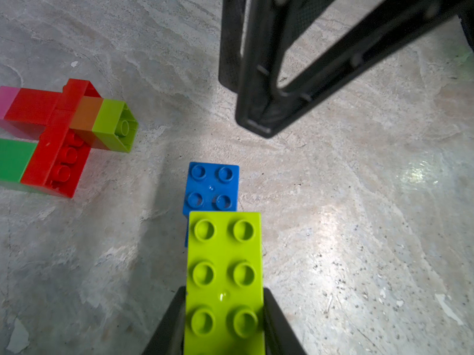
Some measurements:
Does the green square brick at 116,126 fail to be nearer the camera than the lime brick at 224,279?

Yes.

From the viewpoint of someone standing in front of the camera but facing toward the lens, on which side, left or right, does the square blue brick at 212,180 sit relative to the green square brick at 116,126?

Left.

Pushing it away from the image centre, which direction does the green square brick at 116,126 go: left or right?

Left.

